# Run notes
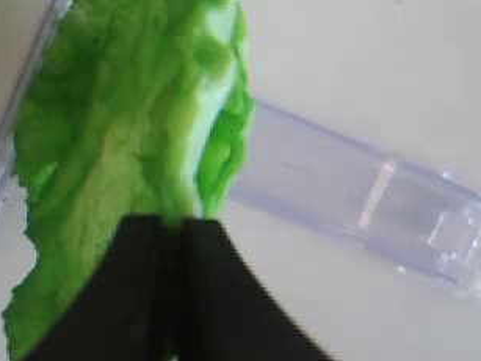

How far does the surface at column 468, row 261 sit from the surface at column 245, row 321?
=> My estimate is 0.21 m.
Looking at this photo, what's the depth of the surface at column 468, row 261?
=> It's 0.28 m away.
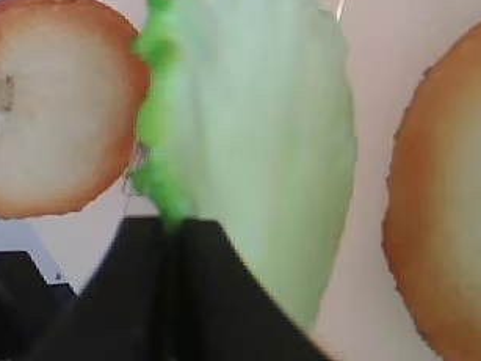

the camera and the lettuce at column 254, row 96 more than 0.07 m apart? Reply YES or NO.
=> YES.
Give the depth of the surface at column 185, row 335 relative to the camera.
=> That's 0.11 m.
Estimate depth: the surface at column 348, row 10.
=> Looks like 0.24 m.
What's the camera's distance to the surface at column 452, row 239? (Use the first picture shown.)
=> 0.28 m from the camera.
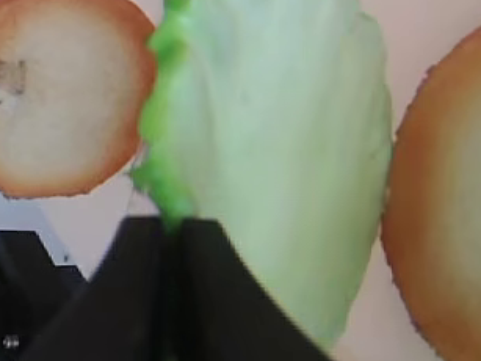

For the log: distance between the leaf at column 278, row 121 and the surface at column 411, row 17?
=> They're about 0.08 m apart.
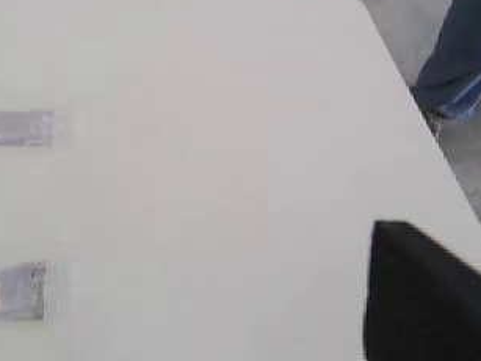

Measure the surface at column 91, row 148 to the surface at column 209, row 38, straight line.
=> Close to 0.18 m.
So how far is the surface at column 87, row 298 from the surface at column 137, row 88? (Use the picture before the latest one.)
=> Just about 0.23 m.
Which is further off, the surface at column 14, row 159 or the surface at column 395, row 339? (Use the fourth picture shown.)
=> I think the surface at column 14, row 159.
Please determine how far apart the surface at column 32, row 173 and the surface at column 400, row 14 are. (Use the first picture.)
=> Close to 0.13 m.
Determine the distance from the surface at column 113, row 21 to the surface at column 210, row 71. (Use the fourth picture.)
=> The distance is about 0.11 m.
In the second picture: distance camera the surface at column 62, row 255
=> Depth: 0.41 m.
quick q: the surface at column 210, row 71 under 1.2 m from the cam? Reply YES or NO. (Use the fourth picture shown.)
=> YES.
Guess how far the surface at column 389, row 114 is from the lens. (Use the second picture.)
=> 0.23 m from the camera.
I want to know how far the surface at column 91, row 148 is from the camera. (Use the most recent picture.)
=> 0.55 m from the camera.
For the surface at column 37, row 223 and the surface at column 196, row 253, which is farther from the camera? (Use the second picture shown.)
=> The surface at column 37, row 223 lies farther out.
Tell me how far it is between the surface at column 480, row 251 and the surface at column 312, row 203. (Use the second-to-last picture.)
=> I get 0.05 m.
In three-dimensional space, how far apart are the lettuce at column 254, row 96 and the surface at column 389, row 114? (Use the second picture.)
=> I'd say 0.08 m.
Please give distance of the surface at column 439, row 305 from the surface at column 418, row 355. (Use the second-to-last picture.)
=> I'd say 0.03 m.
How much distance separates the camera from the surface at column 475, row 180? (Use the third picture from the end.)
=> I'd say 0.19 m.
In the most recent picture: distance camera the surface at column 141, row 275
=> It's 0.47 m away.
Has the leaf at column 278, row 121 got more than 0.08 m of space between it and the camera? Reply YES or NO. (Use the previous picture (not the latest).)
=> YES.
